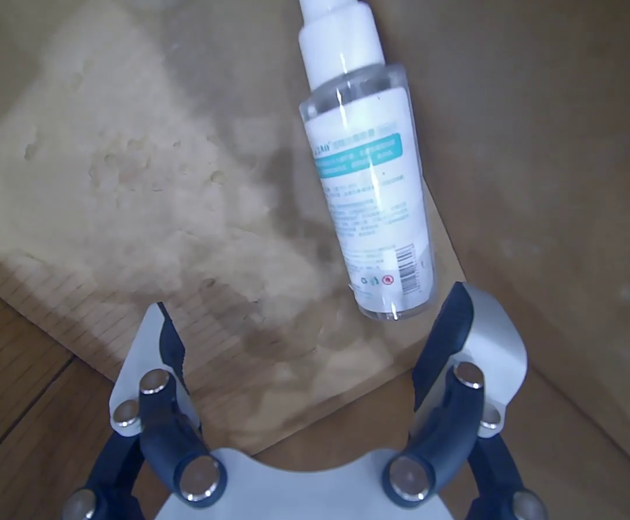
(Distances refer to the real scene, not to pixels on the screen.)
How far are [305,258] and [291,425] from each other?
0.136 m

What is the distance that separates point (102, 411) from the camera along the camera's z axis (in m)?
0.154

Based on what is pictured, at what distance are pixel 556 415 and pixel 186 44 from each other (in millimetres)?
233

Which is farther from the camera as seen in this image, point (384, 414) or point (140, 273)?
point (384, 414)

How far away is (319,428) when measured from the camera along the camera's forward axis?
199mm

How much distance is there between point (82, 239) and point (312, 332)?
0.129 meters

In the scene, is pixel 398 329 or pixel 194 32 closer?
pixel 194 32

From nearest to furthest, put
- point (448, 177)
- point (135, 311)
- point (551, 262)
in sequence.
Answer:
1. point (551, 262)
2. point (448, 177)
3. point (135, 311)

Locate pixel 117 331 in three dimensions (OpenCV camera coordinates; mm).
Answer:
(-112, 41, 154)

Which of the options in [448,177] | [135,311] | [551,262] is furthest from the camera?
[135,311]

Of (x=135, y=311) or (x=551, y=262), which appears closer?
(x=551, y=262)

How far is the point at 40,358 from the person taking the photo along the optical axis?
0.141 m

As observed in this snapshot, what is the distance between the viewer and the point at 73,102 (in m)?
0.110

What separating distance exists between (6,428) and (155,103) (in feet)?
0.518

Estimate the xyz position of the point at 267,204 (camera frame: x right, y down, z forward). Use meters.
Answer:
(-0.024, -0.025, 0.138)

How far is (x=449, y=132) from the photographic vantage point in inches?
3.87

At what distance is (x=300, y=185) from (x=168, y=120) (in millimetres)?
62

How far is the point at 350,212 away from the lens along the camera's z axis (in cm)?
10.8

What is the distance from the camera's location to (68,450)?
0.421ft

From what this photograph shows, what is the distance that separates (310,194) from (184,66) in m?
0.073

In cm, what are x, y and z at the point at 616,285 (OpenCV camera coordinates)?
(7.7, 0.6, 6.6)

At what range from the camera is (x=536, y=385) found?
14.1 centimetres

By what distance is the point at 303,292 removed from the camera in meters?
0.160
